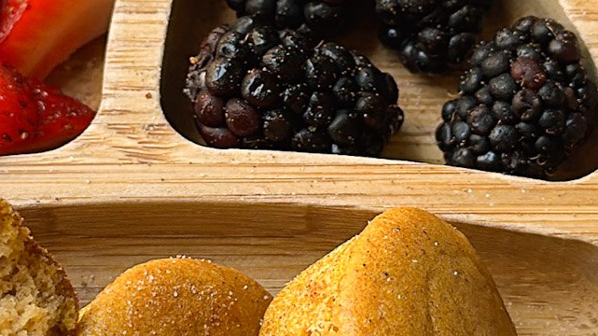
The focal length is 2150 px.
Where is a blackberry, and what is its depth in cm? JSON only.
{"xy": [289, 92], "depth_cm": 27.3}
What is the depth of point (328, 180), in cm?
27.1
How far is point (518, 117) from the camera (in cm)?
27.2
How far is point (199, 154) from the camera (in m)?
0.273
